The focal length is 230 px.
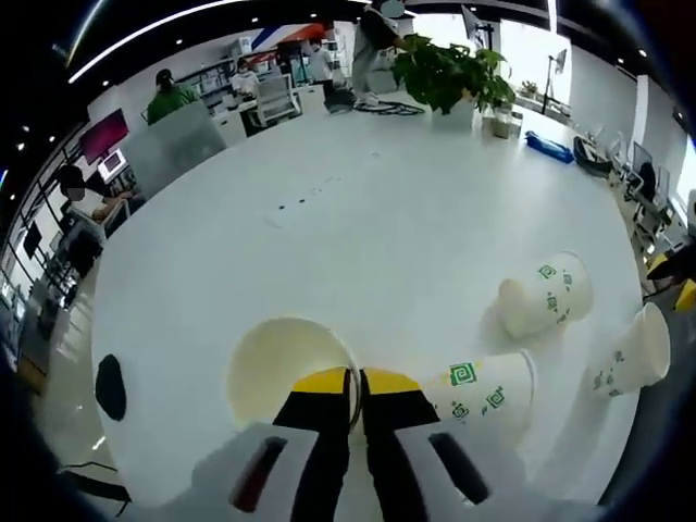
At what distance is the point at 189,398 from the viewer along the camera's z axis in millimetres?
158

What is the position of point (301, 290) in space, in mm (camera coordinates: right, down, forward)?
(-55, 33, 237)

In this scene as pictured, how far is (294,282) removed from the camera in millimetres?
246

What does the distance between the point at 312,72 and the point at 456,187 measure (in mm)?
3790

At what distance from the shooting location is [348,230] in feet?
0.957

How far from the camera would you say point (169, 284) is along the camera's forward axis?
263mm

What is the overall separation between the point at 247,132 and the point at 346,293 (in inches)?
109.30

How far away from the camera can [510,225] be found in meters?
0.272

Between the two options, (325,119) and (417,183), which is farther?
(325,119)

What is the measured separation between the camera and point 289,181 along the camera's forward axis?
402 mm

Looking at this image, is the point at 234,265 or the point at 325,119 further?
the point at 325,119

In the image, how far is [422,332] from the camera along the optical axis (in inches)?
7.63

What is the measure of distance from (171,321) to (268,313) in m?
0.152

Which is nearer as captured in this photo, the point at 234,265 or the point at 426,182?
the point at 234,265

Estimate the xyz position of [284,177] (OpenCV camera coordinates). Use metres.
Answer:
(-0.135, -0.159, 0.413)

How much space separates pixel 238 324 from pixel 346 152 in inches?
15.92

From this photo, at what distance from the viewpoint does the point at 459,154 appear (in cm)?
42.6

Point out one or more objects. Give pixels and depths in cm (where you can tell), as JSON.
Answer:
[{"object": "potted plant", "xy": [448, 71]}, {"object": "white table", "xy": [358, 218], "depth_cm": 30.5}]
